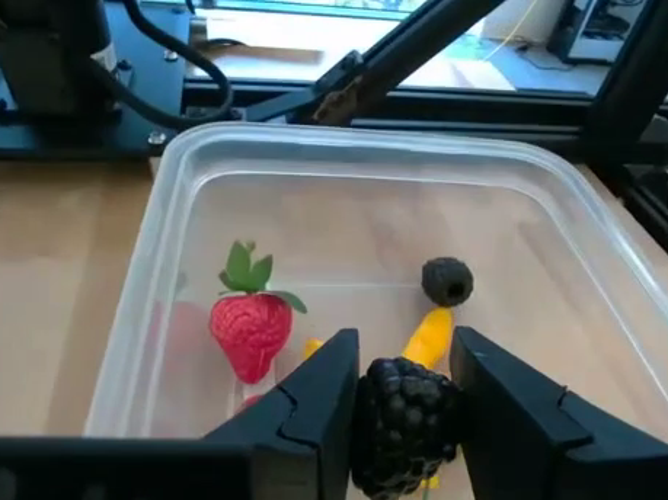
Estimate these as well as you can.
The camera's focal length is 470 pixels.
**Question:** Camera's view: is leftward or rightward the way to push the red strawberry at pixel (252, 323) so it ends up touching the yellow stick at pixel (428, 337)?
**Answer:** Rightward

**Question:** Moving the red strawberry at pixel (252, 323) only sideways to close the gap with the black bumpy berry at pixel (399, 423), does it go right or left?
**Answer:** Right

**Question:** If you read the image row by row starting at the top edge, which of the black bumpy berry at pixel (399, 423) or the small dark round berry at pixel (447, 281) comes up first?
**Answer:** The small dark round berry

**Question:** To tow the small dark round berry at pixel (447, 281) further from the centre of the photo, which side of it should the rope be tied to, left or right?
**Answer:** Right

